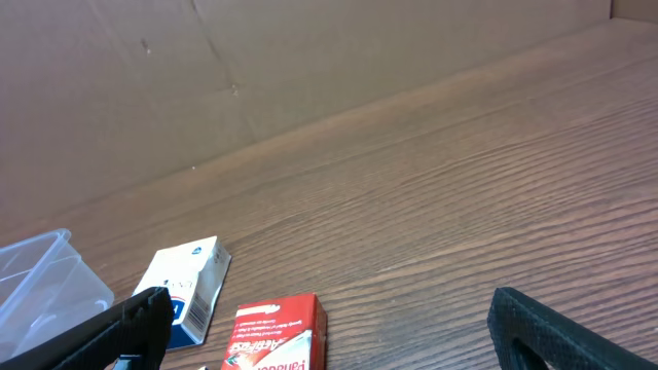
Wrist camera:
Depth of the surface at (x=543, y=112) from the viewer? A rough figure will do. Answer: 421 millimetres
Is the surface at (x=605, y=239) more distant from the camera than 200 millimetres? Answer: yes
What is the true 3D distance from the surface at (x=605, y=239) to the surface at (x=17, y=208)? A rough figure will do. Answer: 908 millimetres
From the camera's point of view, is the surface at (x=223, y=133) more than 1000 millimetres away? Answer: no
Please compare the surface at (x=216, y=155) and the surface at (x=374, y=319) and say which is nearer to the camera. Answer: the surface at (x=374, y=319)
